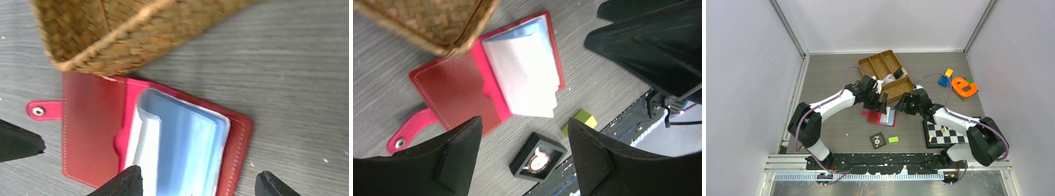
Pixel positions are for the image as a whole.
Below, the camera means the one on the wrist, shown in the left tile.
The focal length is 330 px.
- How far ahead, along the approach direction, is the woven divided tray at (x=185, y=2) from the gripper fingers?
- The approach-axis offset between the TCP and the woven divided tray at (x=185, y=2) is 0.060 meters.
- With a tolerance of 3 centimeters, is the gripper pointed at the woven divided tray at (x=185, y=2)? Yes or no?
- No.
